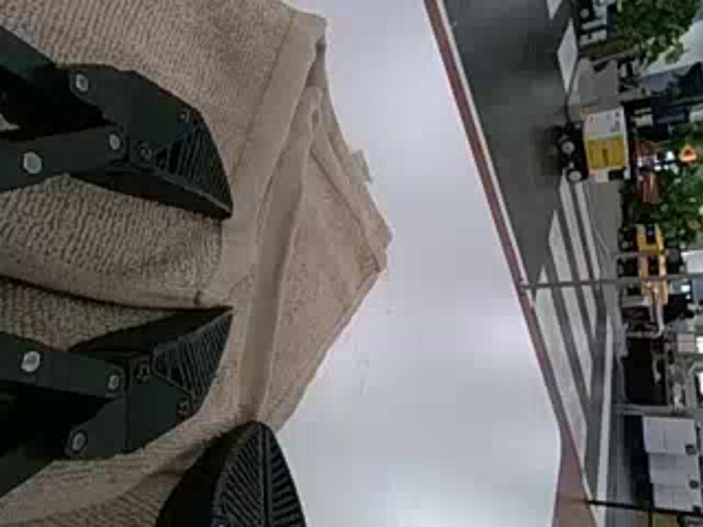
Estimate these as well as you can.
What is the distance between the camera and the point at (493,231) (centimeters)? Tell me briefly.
53.3 centimetres, roughly.

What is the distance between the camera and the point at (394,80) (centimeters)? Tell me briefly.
37.7 centimetres, roughly.

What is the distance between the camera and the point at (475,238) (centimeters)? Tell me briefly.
48.7 centimetres, roughly.

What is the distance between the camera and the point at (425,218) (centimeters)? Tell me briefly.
40.0 centimetres, roughly.

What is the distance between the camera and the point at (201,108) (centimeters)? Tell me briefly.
21.6 centimetres, roughly.

